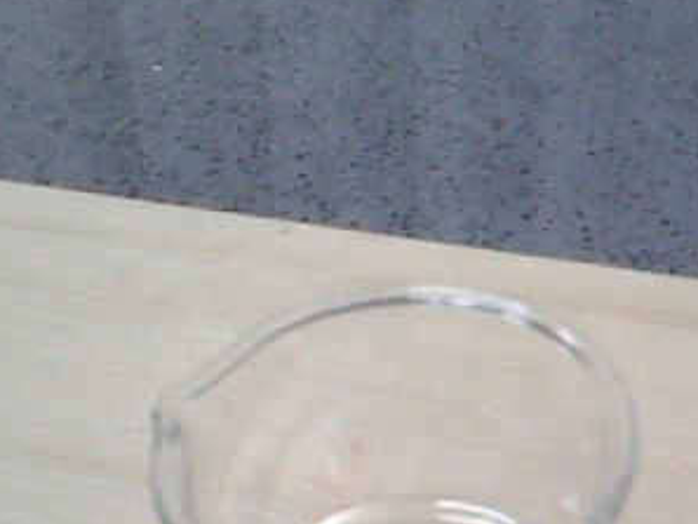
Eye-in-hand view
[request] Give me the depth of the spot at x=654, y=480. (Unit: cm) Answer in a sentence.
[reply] The z-distance from the camera to the spot at x=654, y=480 is 18.6 cm.
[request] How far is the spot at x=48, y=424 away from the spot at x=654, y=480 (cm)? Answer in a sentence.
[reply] Measured point to point, the spot at x=48, y=424 and the spot at x=654, y=480 are 10.8 cm apart.
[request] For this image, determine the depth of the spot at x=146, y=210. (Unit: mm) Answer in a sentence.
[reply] Measured from the camera, the spot at x=146, y=210 is 271 mm away.
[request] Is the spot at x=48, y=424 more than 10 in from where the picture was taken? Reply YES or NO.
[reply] NO
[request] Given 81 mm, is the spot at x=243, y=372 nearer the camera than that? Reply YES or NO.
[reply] NO
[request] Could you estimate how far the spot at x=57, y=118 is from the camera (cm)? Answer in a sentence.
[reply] In camera coordinates, the spot at x=57, y=118 has a depth of 35.3 cm.
